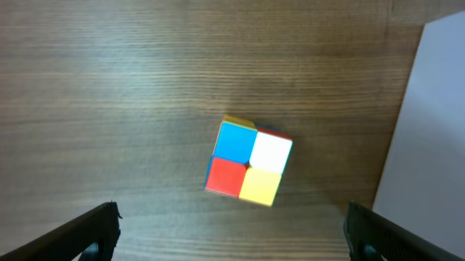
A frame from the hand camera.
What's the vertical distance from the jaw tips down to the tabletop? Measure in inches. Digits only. 4.5
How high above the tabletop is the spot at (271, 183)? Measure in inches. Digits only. 2.0
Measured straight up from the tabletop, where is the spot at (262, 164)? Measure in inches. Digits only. 2.0
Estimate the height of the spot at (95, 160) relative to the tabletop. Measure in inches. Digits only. 0.0
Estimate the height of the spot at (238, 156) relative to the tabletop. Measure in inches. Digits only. 2.0
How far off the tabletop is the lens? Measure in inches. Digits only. 8.0
